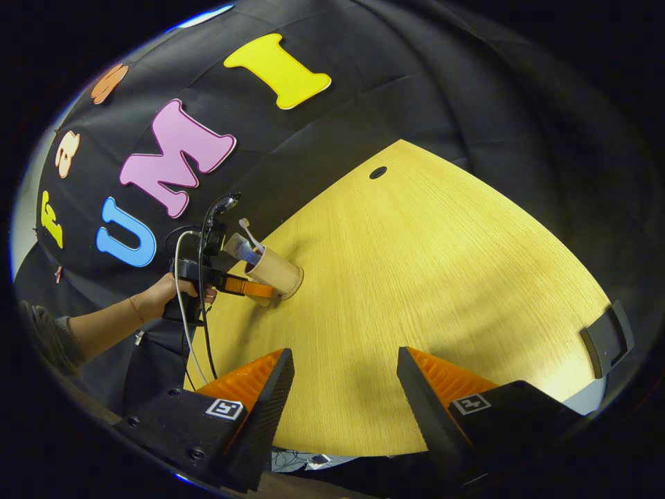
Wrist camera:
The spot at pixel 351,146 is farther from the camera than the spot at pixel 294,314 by 20.8 cm.
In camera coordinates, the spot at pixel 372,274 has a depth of 33.8 cm.
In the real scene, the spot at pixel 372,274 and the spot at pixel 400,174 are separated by 28.8 cm, point to point.
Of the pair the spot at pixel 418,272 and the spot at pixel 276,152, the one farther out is the spot at pixel 276,152.
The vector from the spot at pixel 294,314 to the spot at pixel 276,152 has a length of 50.5 cm.
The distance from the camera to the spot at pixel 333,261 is 43.1 cm.
